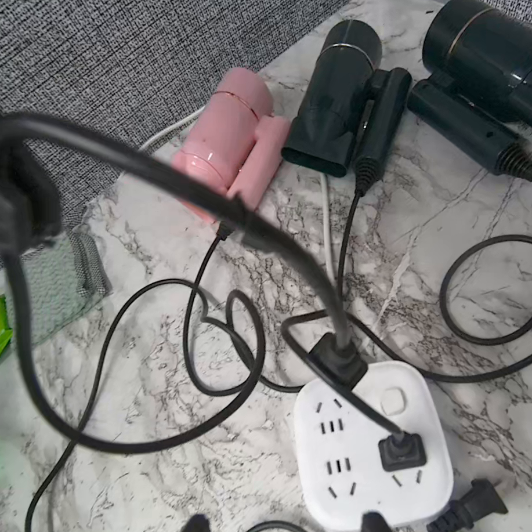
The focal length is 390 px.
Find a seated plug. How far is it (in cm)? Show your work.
Pixel: (401, 450)
Edge pixels: (380, 455), (423, 447)
Size in pixels = sqrt((423 - 380)^2 + (455 - 447)^2) = 44 px
Physical size ≈ 2.7 cm
Depth = focal length * physical size / size in pixels = 390 * 2.7 / 44 = 23.9 cm
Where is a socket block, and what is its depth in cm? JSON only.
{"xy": [370, 480], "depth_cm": 25.2}
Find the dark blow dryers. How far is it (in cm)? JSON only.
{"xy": [340, 82], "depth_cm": 39.2}
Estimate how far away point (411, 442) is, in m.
0.245
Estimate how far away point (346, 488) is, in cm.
25.4
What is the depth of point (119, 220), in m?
0.501
